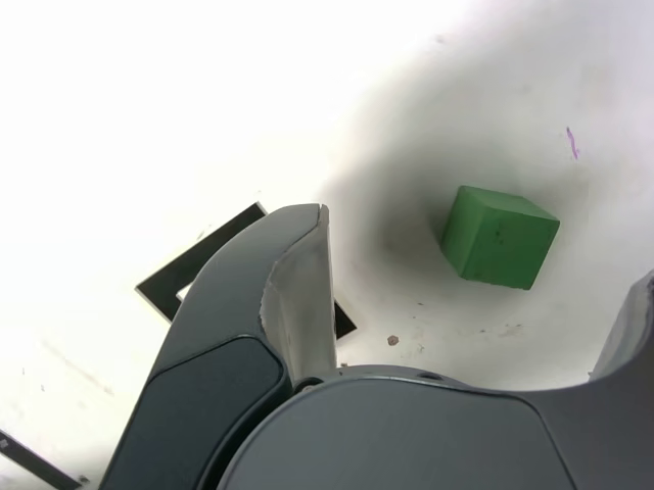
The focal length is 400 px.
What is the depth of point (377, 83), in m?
0.20
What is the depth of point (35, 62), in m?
0.20
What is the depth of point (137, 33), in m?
0.19
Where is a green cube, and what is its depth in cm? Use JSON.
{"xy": [499, 236], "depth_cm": 19.6}
